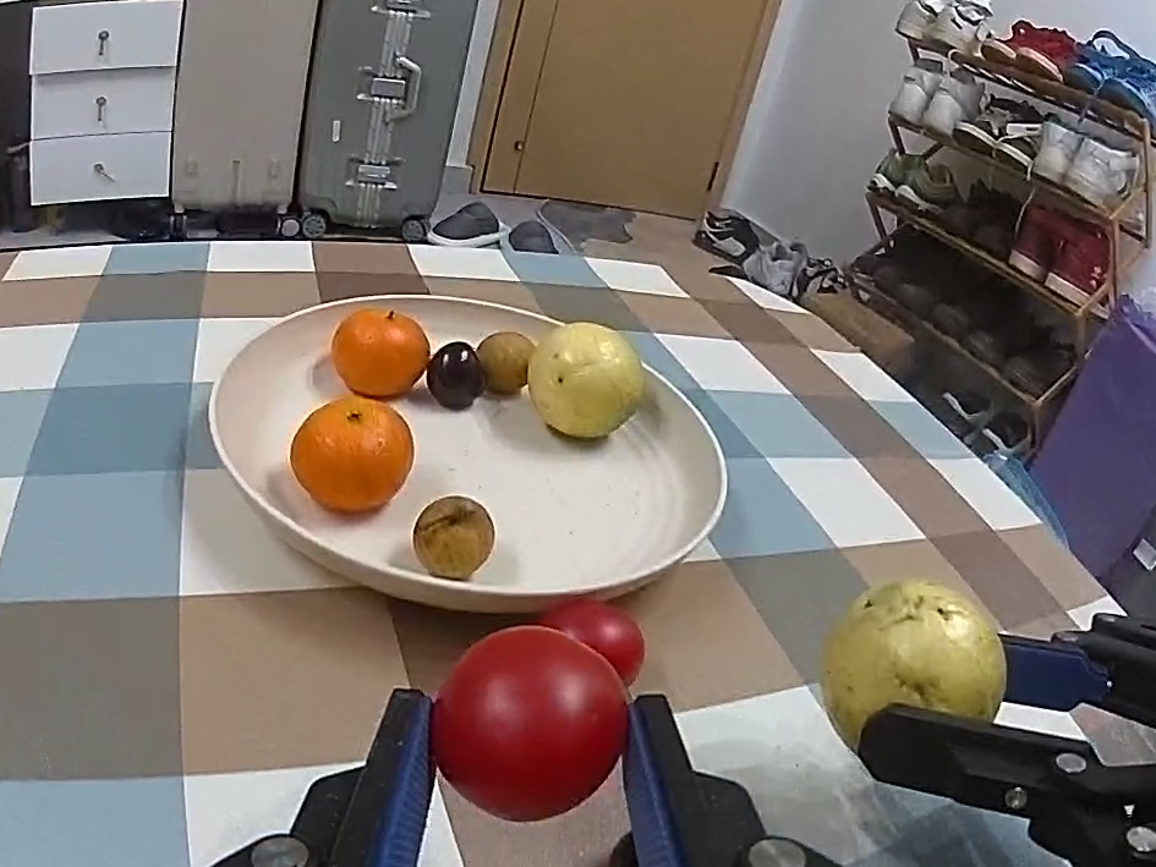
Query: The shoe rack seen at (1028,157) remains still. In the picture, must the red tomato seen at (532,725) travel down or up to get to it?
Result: up
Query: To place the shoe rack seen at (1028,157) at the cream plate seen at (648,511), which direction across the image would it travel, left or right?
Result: left
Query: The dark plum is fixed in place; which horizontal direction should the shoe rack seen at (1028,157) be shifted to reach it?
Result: left
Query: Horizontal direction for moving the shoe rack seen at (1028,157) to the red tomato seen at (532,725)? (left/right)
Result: left
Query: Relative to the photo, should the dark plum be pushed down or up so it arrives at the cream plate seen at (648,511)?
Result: down
